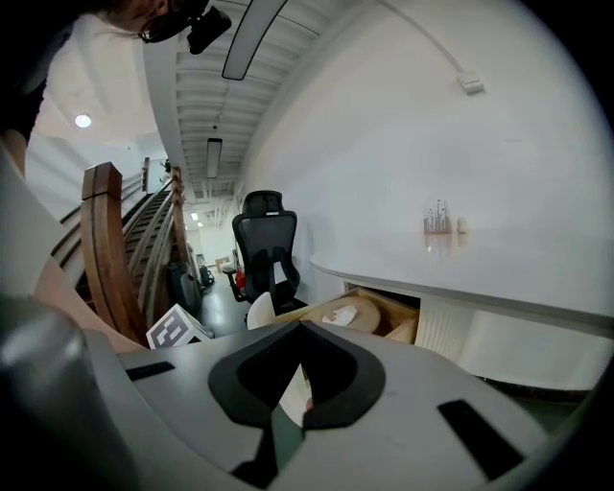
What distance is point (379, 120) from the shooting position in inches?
20.88

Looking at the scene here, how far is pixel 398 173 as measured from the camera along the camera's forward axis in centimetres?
54.0

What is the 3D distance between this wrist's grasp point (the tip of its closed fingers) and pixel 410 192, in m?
0.679

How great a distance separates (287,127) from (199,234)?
3.313 meters

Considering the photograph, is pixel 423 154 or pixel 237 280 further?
pixel 237 280

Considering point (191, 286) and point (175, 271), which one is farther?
point (191, 286)

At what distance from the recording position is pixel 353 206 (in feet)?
2.563

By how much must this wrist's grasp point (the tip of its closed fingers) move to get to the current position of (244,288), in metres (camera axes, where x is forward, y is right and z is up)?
(0.903, -0.449, -0.252)

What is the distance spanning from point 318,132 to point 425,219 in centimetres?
89.1

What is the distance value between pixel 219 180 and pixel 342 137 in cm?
304.2

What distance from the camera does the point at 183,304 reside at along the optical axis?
4.548ft

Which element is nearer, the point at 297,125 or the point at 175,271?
the point at 297,125

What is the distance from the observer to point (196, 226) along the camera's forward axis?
311.4 cm

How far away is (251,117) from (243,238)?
5.914 ft

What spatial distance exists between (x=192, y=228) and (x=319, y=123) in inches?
145.24

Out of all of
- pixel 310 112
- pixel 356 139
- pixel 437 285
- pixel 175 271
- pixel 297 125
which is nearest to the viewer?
pixel 437 285

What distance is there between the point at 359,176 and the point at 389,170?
0.573ft

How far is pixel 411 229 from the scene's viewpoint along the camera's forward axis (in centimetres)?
54.5

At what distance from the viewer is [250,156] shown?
2.091m

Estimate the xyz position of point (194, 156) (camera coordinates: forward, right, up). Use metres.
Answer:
(1.866, -1.893, 1.545)

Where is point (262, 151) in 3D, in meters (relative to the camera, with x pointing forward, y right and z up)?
(1.693, -0.576, 1.278)

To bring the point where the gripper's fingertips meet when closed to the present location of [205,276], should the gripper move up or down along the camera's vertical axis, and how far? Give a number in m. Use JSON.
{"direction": "down", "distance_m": 0.601}

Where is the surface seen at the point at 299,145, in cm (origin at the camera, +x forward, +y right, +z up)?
(106.7, -4.7, 85.7)

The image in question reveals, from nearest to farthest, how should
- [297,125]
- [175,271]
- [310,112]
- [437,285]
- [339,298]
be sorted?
[437,285], [339,298], [310,112], [297,125], [175,271]

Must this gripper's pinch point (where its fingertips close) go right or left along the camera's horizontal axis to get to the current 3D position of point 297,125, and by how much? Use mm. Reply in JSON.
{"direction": "left", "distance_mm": 58}

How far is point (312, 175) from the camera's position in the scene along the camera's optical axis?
3.336ft

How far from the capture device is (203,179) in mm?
2664
